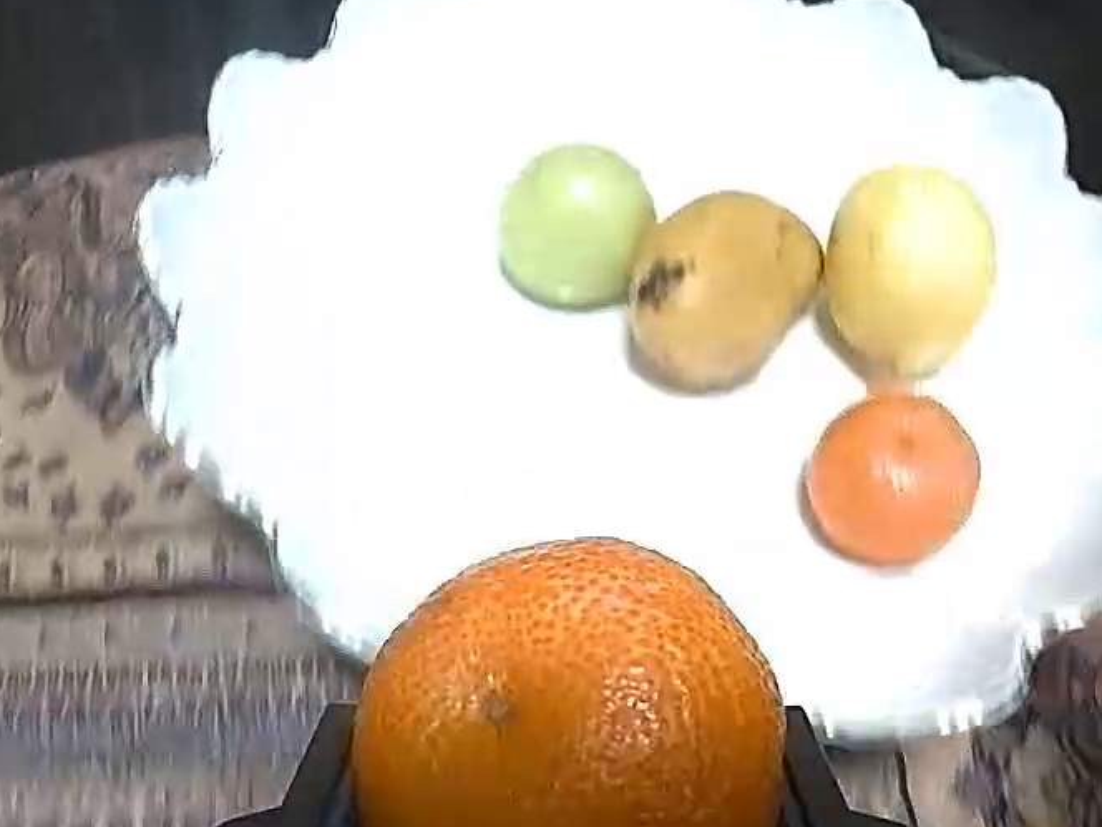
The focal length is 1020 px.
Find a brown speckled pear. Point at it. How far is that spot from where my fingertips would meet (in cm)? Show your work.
Where the fingertips would meet: pixel (558, 738), depth ≈ 13.1 cm
Brown speckled pear: pixel (722, 286), depth ≈ 26.9 cm
Ahead = object depth - fingertip depth = 26.9 - 13.1 = 13.8 cm
Right of the fingertips ≈ 4.4 cm
Down from the fingertips ≈ -8.5 cm
Straight-line distance = √(ahead² + right² + down²) = √(13.8² + 4.4² + (-8.5)²) = 16.8 cm
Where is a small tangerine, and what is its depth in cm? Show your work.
Location: (888, 479)
Edge pixels: (821, 540), (958, 425)
Span in pixels = √((958 - 821)² + (540 - 425)²) = 179 px
True span ≈ 4.7 cm
Depth = focal length · true span / span in pixels = 1020 · 4.7 / 179 = 26.8 cm
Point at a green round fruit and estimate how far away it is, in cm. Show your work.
Location: (575, 223)
Edge pixels: (541, 304), (603, 148)
Span in pixels = √((603 - 541)² + (304 - 148)²) = 168 px
True span ≈ 5.0 cm
Depth = focal length · true span / span in pixels = 1020 · 5.0 / 168 = 30.4 cm
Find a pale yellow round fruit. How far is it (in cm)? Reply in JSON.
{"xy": [911, 268], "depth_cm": 27.4}
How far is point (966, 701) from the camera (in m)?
0.180
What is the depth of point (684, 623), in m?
0.100
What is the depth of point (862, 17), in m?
0.323
